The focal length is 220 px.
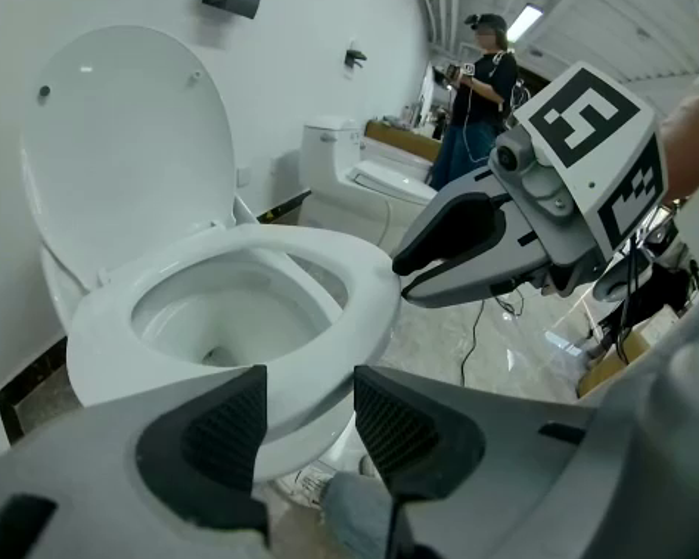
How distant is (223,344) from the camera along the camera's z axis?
481mm

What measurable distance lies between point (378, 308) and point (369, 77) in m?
2.242

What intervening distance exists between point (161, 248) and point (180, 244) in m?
0.037

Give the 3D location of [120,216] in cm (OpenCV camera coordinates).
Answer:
(-35.7, -9.5, 22.7)

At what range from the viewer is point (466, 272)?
0.129 metres

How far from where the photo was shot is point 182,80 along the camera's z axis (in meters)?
0.214

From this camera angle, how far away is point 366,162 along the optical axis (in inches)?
41.70

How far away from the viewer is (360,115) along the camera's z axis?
69.06 inches

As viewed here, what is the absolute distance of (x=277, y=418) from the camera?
0.297 ft

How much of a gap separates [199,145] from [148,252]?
222 millimetres

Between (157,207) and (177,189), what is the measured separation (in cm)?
5.0

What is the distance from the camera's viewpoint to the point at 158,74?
0.583ft

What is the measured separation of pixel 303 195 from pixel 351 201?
0.612m

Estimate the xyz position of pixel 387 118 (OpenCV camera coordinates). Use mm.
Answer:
(471, -1707, 2066)

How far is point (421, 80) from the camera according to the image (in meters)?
3.443

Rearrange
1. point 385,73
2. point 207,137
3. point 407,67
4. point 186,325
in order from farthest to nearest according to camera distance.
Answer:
point 407,67 > point 385,73 > point 186,325 > point 207,137

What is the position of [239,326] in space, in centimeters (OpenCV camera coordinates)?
(-24.9, 11.4, 46.8)

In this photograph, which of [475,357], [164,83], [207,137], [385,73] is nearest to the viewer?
[164,83]

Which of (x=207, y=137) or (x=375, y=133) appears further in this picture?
(x=375, y=133)

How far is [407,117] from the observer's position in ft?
7.461

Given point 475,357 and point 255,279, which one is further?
point 475,357

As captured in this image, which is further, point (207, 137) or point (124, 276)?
point (207, 137)

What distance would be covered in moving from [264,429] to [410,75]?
13.818 ft
